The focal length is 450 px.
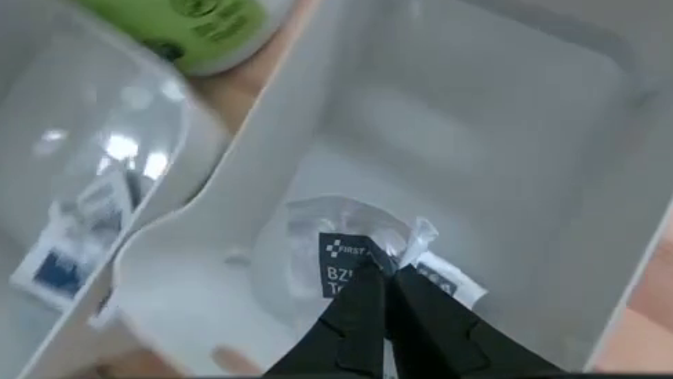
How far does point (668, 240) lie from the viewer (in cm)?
17.8

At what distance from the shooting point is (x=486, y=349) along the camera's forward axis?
0.206 ft

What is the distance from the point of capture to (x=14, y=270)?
0.245m

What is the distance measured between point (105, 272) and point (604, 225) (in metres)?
0.170

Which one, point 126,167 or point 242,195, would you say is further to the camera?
point 126,167

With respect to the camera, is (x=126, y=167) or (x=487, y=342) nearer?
(x=487, y=342)

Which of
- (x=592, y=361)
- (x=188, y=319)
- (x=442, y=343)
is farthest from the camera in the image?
(x=188, y=319)

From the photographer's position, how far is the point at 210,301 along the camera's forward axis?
181 millimetres

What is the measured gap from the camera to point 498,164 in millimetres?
197

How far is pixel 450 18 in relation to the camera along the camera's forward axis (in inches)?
8.52

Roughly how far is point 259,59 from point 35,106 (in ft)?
0.479

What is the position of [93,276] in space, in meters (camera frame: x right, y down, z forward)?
(-0.080, 0.029, 0.148)

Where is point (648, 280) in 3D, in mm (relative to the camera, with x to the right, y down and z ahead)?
(128, 37, 177)

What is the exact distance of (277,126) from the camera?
0.630 feet

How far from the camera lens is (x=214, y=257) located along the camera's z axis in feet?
0.639

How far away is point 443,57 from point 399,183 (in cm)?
6.5

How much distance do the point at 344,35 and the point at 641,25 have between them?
118 mm
